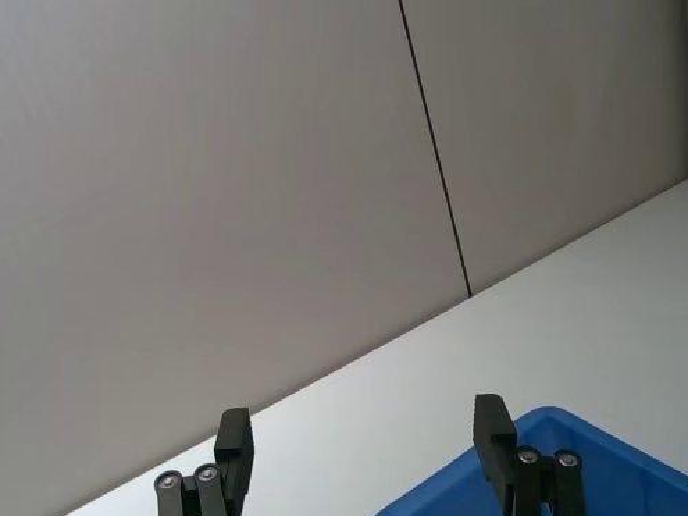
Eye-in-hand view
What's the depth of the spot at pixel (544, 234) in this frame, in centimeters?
69.3 cm.

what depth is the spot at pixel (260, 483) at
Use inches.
17.5 in.

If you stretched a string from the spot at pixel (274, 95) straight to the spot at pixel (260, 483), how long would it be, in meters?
0.334 m.

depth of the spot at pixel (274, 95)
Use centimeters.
49.7 cm.

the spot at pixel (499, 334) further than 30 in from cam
No.

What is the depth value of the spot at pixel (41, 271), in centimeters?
42.3 cm.

